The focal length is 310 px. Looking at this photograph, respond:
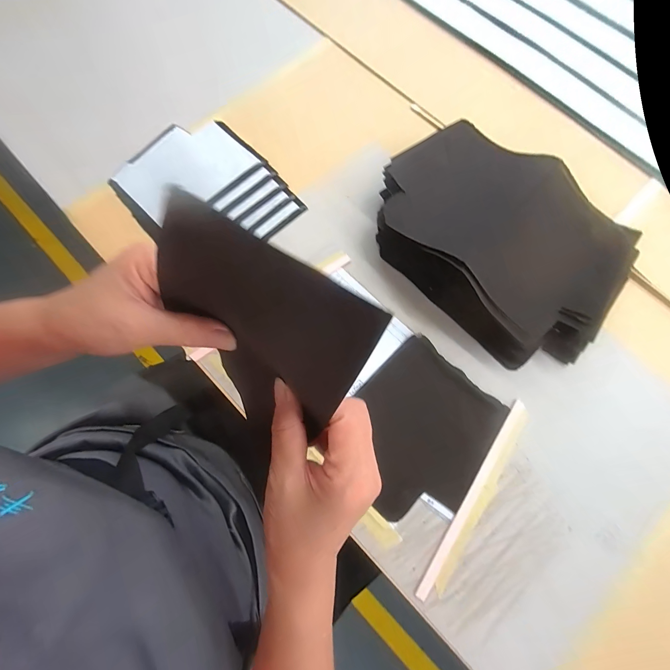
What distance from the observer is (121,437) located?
1.163 feet

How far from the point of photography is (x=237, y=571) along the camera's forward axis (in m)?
0.31

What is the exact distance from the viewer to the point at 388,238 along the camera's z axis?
37.2 cm

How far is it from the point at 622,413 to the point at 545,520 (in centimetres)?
14.9

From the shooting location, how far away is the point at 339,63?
441mm

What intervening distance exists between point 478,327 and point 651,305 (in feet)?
0.70

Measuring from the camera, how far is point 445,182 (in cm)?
35.4

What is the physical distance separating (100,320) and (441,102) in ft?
1.72

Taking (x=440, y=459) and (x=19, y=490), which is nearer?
(x=19, y=490)

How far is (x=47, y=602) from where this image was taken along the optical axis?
166 mm

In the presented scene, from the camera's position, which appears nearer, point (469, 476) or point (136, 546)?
point (136, 546)

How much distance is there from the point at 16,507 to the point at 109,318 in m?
0.13

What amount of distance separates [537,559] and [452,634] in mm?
108

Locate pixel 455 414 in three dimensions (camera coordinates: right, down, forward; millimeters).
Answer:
(126, 84, 331)

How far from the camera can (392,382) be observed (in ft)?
1.12

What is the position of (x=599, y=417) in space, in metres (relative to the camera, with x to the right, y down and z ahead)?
(0.293, 0.092, 0.349)

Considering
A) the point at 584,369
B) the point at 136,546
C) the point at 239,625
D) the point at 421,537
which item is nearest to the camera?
the point at 136,546

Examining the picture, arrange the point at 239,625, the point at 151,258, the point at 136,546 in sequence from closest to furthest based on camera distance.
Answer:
the point at 151,258
the point at 136,546
the point at 239,625

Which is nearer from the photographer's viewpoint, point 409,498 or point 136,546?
point 136,546

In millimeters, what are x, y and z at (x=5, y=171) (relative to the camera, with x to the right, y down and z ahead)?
(-1679, -834, 1606)

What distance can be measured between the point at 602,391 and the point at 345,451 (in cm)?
34.3

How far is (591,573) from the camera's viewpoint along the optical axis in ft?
0.99

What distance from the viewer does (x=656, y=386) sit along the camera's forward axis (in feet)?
1.16
